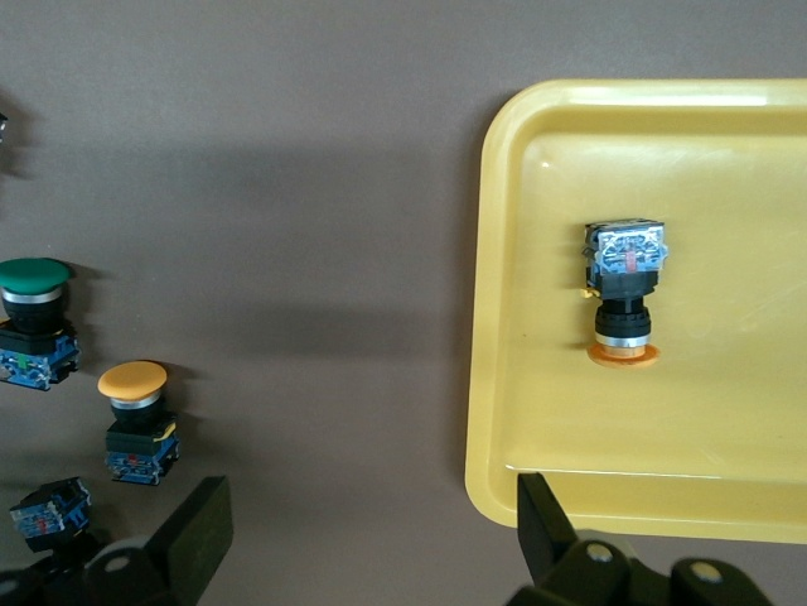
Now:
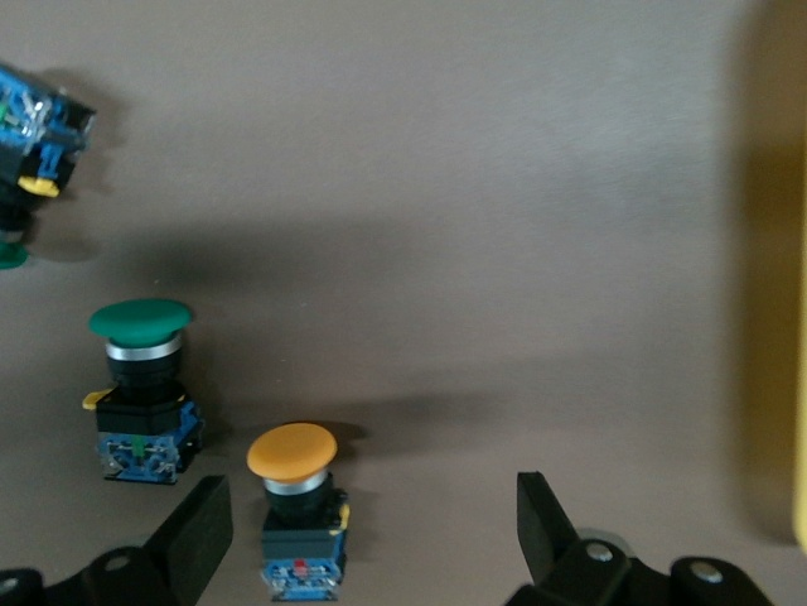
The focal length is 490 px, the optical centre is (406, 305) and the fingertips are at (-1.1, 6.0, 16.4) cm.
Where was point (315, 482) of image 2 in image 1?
[145, 403]
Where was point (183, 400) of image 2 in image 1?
[60, 334]
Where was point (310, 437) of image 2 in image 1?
[147, 372]
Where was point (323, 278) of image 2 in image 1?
[168, 261]
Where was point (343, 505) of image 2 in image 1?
[172, 423]
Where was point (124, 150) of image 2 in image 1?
[27, 150]
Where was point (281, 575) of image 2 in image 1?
[119, 463]
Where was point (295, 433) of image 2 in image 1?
[136, 368]
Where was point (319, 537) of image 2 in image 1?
[145, 441]
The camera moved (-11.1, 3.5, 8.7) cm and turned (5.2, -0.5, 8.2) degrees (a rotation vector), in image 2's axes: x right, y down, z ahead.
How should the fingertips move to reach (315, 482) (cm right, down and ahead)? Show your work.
Match in image 1: (145, 403)
Lens distortion: small
Corrected for the turn = (145, 403) rotated by (-5.2, 0.5, -8.2) degrees = (164, 487)
Parallax in x = 164 - 315 = -151 px
Pixels from centre = 164 - 406 = -242 px
Depth = (focal length * move right - pixels from centre * move ahead) / parallax = (490 * (-11.1) - (-242) * 8.7) / (-151) = (-5439 - (-2105.4)) / (-151) = -3333.6 / (-151) = 22.1 cm
Right of the camera = (x - centre x) * depth / focal length = (315 - 406) * 22.1 / 490 = -4.1 cm
Down from the camera = (y - centre y) * depth / focal length = (482 - 305) * 22.1 / 490 = 8.0 cm
Offset = (right, down, depth) - fingertips = (-4.1, 8.0, 22.1) - (-1.1, 6.0, 16.4) = (-3.0, 2.0, 5.7) cm
Between the fingers? no
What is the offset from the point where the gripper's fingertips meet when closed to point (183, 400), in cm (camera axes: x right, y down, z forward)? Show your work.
Match in image 1: (60, 334)
Lens distortion: small
Corrected for the turn = (60, 334) rotated by (-5.2, 0.5, -8.2) degrees = (72, 428)
Parallax in x = 72 - 183 = -111 px
Pixels from centre = 72 - 406 = -334 px
Depth = (focal length * move right - pixels from centre * move ahead) / parallax = (490 * (-11.1) - (-334) * 8.7) / (-111) = (-5439 - (-2905.8)) / (-111) = -2533.2 / (-111) = 22.8 cm
Right of the camera = (x - centre x) * depth / focal length = (183 - 406) * 22.8 / 490 = -10.4 cm
Down from the camera = (y - centre y) * depth / focal length = (400 - 305) * 22.8 / 490 = 4.4 cm
Offset = (right, down, depth) - fingertips = (-10.4, 4.4, 22.8) - (-1.1, 6.0, 16.4) = (-9.3, -1.6, 6.4) cm
Between the fingers? no
